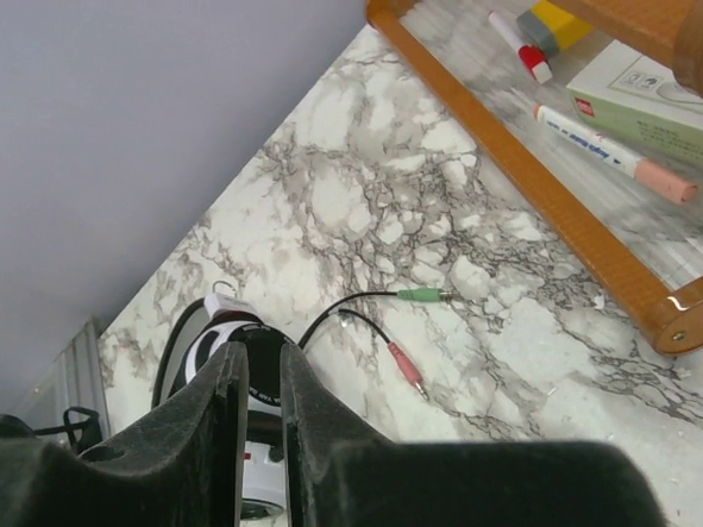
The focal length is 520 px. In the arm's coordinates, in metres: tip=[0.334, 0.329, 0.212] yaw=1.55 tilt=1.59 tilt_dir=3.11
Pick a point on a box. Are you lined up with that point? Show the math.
Box: at (629, 98)
Spot straight below the gripper: (511, 520)
Error right in the picture ≈ 0.141 m
Error up in the picture ≈ 0.172 m
Picture right, in the arm's axes = (cos(yaw), sin(yaw)) = (cos(1.55), sin(1.55)) = (0.021, 1.000)
Picture up, in the arm's axes = (-sin(yaw), cos(yaw)) = (-1.000, 0.021)
Move = error right * picture right + error up * picture up = 0.141 * (0.021, 1.000) + 0.172 * (-1.000, 0.021) = (-0.169, 0.145) m
Target = tip + move = (0.334, 0.329) + (-0.169, 0.145) = (0.165, 0.474) m
Distance to move = sqrt((-0.169)^2 + 0.145^2) = 0.223 m
Lined up (within 0.02 m)? 0.223 >= 0.02, so no
